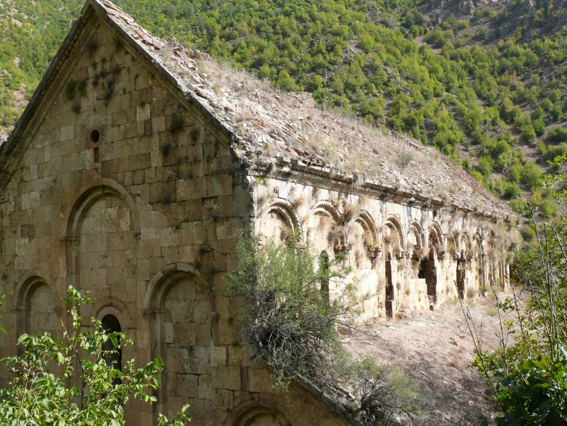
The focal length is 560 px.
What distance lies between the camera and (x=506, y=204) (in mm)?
23279

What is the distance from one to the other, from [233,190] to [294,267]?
150 centimetres

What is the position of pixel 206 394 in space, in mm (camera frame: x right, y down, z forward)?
(-1165, 2752, 8512)

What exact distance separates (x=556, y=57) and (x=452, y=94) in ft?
28.2

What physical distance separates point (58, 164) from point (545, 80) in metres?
37.2

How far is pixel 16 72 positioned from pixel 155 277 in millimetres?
34984

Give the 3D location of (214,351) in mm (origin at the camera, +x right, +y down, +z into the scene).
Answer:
(-1037, 2092, 8475)

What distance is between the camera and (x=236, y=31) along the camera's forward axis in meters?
39.9

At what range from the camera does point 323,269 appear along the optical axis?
8.27 metres

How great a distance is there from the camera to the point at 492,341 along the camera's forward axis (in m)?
12.4

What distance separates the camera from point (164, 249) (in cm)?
910

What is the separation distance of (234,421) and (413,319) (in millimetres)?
6069

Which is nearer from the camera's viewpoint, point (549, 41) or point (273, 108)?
point (273, 108)

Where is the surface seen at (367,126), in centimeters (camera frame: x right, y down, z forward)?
(267, -278, 1796)

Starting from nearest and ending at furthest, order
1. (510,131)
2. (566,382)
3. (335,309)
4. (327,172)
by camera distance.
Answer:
(566,382) → (335,309) → (327,172) → (510,131)

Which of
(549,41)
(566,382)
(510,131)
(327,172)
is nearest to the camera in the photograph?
(566,382)

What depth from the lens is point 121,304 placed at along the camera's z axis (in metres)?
9.66

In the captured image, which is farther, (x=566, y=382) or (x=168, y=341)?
(x=168, y=341)

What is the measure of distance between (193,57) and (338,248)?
4.68 m

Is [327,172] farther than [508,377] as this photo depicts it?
Yes

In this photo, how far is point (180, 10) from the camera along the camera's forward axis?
43.0m

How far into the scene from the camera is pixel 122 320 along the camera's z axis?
378 inches

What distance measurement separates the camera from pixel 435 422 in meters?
7.73
